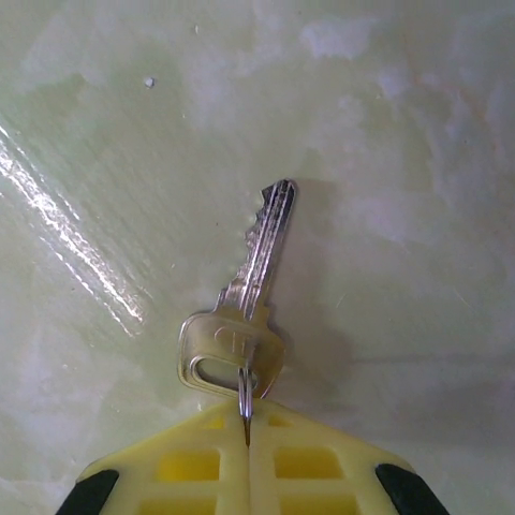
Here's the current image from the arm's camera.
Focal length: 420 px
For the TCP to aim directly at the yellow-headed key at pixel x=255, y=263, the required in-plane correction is 2mm right and 31mm up.
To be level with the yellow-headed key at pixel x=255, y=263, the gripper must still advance 17mm.
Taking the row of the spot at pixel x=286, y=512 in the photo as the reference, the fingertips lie above it.
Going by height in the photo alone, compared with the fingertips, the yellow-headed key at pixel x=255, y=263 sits higher.
